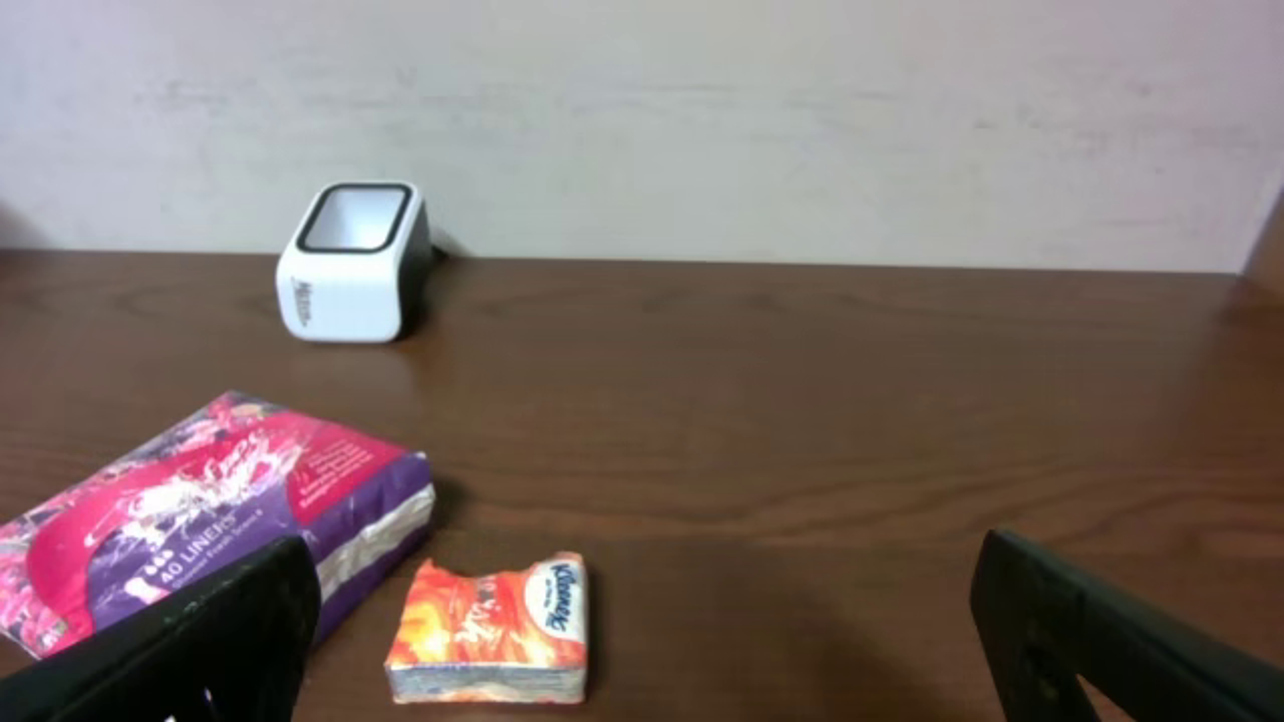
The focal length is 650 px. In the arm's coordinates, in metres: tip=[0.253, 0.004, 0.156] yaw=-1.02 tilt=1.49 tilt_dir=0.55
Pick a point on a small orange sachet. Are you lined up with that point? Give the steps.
Small orange sachet: at (488, 644)
Where the gripper would land if lowered vertically: below the picture
Gap right in the picture ~ -0.055 m
Gap up in the picture ~ 0.086 m
Picture right, in the arm's axes = (cos(yaw), sin(yaw)) = (cos(-1.02), sin(-1.02)) = (0.523, -0.852)
Picture up, in the arm's axes = (-sin(yaw), cos(yaw)) = (0.852, 0.523)
Move = gap right * picture right + gap up * picture up = -0.055 * (0.523, -0.852) + 0.086 * (0.852, 0.523) = (0.045, 0.092) m
Goal = tip + move = (0.253, 0.004) + (0.045, 0.092) = (0.298, 0.096) m
Length of the move = sqrt(0.045**2 + 0.092**2) = 0.102 m
Lined up (within 0.02 m)? 0.102 >= 0.02, so no
